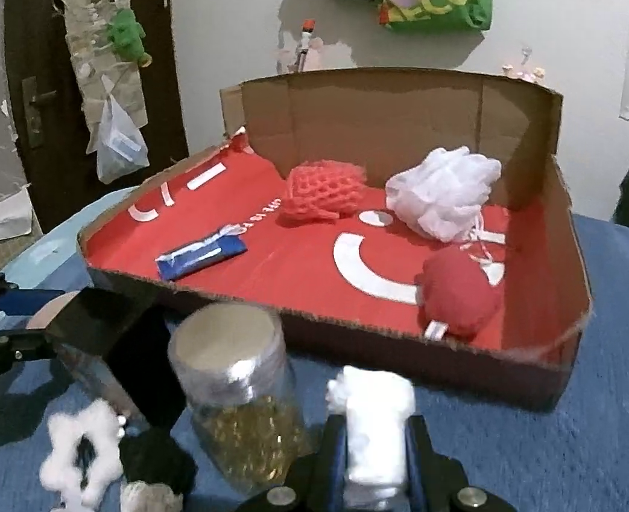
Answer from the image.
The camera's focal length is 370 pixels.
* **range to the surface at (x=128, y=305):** 164 mm
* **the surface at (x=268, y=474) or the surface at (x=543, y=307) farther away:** the surface at (x=543, y=307)
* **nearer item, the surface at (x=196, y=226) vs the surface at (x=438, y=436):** the surface at (x=438, y=436)
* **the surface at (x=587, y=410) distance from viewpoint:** 143 mm
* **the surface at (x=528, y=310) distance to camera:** 196 mm
